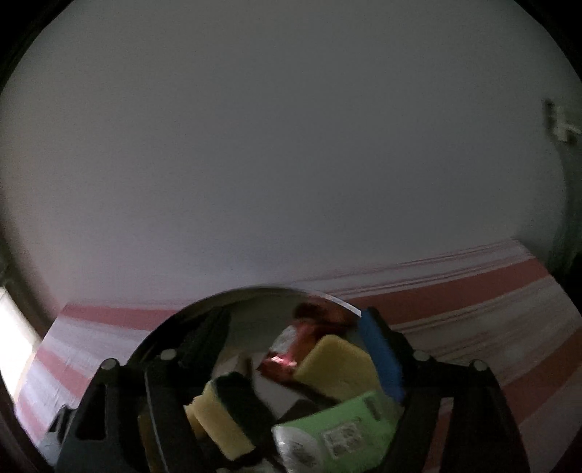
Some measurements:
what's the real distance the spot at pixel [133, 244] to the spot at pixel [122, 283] About 10.5 cm.
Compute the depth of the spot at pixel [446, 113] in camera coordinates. About 18.1 cm.
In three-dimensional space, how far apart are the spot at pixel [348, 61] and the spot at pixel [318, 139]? About 9.5 cm.
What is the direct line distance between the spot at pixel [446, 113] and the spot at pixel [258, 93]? About 21.6 cm.
